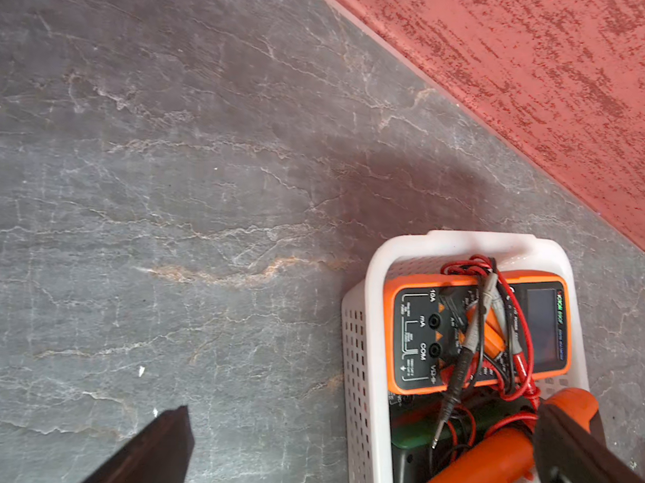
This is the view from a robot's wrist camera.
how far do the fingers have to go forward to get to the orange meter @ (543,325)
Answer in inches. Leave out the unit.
6.4

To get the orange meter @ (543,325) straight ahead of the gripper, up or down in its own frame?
down

